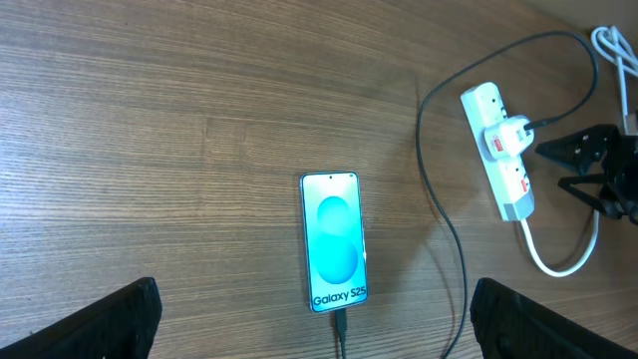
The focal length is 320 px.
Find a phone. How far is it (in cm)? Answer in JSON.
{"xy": [331, 197], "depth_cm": 35.4}
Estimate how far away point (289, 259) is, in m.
0.335
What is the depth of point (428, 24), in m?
0.455
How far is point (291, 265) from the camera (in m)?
0.335
